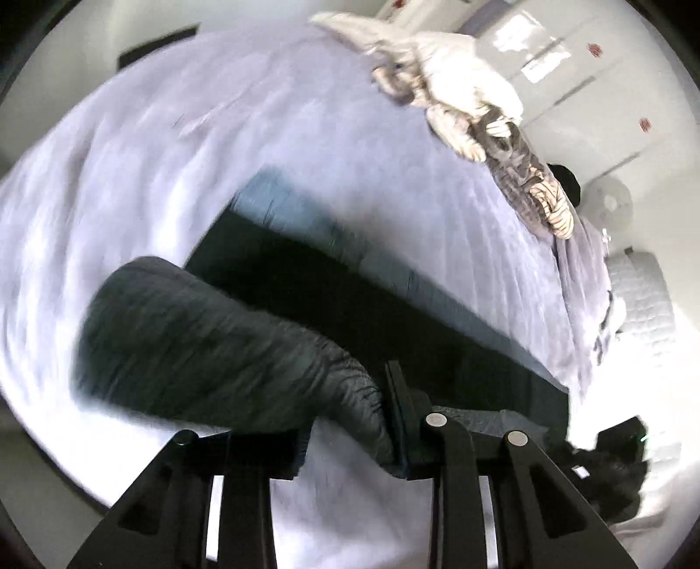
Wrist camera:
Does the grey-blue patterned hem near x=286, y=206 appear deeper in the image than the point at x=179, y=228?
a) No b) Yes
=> b)
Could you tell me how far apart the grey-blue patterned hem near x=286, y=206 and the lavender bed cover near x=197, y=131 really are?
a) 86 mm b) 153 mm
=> b)
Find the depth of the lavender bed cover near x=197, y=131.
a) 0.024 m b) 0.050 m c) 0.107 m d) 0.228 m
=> d)
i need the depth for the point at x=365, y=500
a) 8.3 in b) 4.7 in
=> a)
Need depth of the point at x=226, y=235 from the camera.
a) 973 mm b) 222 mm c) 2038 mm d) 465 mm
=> b)
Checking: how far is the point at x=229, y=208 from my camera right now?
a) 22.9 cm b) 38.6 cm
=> a)
